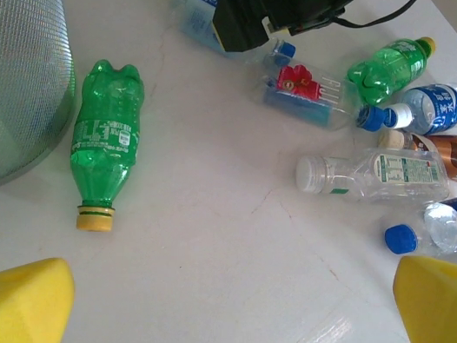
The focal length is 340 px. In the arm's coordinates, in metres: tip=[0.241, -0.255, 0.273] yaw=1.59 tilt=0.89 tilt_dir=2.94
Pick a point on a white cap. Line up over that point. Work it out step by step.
White cap: at (310, 174)
Spot straight below the gripper: (161, 291)
Gap right in the image ~ 0.143 m
Gap up in the image ~ 0.112 m
Image right, in the arm's axes = (cos(yaw), sin(yaw)) = (cos(1.59), sin(1.59)) = (-0.019, 1.000)
Image up, in the arm's axes = (-sin(yaw), cos(yaw)) = (-1.000, -0.019)
Move = gap right * image right + gap up * image up = 0.143 * (-0.019, 1.000) + 0.112 * (-1.000, -0.019) = (-0.115, 0.141) m
New position = tip + move = (0.241, -0.255) + (-0.115, 0.141) = (0.126, -0.114) m
Distance to move = sqrt((-0.115)**2 + 0.141**2) = 0.182 m
Lined up before moving (within 0.02 m)? 0.182 >= 0.02, so no
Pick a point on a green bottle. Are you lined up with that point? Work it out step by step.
Green bottle: at (105, 140)
Spot straight below the gripper: (161, 291)
Gap right in the image ~ -0.062 m
Gap up in the image ~ 0.121 m
Image right, in the arm's axes = (cos(yaw), sin(yaw)) = (cos(1.59), sin(1.59)) = (-0.019, 1.000)
Image up, in the arm's axes = (-sin(yaw), cos(yaw)) = (-1.000, -0.019)
Move = gap right * image right + gap up * image up = -0.062 * (-0.019, 1.000) + 0.121 * (-1.000, -0.019) = (-0.120, -0.064) m
New position = tip + move = (0.241, -0.255) + (-0.120, -0.064) = (0.121, -0.319) m
Distance to move = sqrt((-0.120)**2 + (-0.064)**2) = 0.136 m
Lined up (within 0.02 m)? 0.136 >= 0.02, so no
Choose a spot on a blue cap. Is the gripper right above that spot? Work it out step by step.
Blue cap: at (400, 240)
Spot straight below the gripper: (161, 291)
Gap right in the image ~ 0.250 m
Gap up in the image ~ 0.050 m
Image right, in the arm's axes = (cos(yaw), sin(yaw)) = (cos(1.59), sin(1.59)) = (-0.019, 1.000)
Image up, in the arm's axes = (-sin(yaw), cos(yaw)) = (-1.000, -0.019)
Move = gap right * image right + gap up * image up = 0.250 * (-0.019, 1.000) + 0.050 * (-1.000, -0.019) = (-0.055, 0.249) m
New position = tip + move = (0.241, -0.255) + (-0.055, 0.249) = (0.186, -0.006) m
Distance to move = sqrt((-0.055)**2 + 0.249**2) = 0.255 m
Lined up (within 0.02 m)? 0.255 >= 0.02, so no
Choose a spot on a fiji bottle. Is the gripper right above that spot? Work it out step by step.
Fiji bottle: at (305, 92)
Spot straight below the gripper: (161, 291)
Gap right in the image ~ 0.140 m
Gap up in the image ~ 0.204 m
Image right, in the arm's axes = (cos(yaw), sin(yaw)) = (cos(1.59), sin(1.59)) = (-0.019, 1.000)
Image up, in the arm's axes = (-sin(yaw), cos(yaw)) = (-1.000, -0.019)
Move = gap right * image right + gap up * image up = 0.140 * (-0.019, 1.000) + 0.204 * (-1.000, -0.019) = (-0.207, 0.136) m
New position = tip + move = (0.241, -0.255) + (-0.207, 0.136) = (0.034, -0.119) m
Distance to move = sqrt((-0.207)**2 + 0.136**2) = 0.248 m
Lined up (within 0.02 m)? 0.248 >= 0.02, so no
